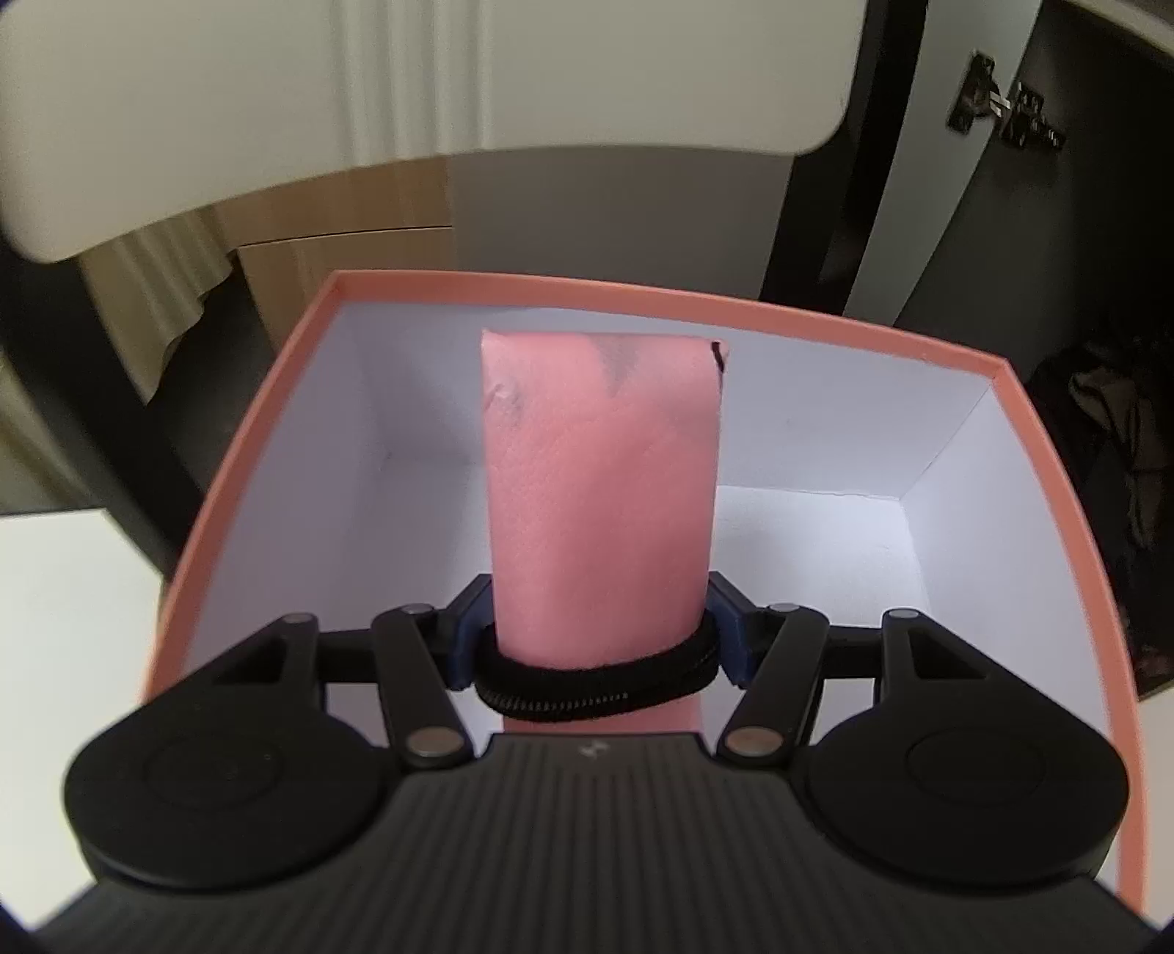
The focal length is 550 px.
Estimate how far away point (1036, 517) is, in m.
0.18
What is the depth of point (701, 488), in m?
0.10
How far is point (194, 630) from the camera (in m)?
0.11
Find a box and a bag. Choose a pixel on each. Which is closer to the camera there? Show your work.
Box: pixel (1028, 412), depth ≈ 18.7 cm
Bag: pixel (599, 470), depth ≈ 9.2 cm
Depths: 9.2 < 18.7
Answer: bag
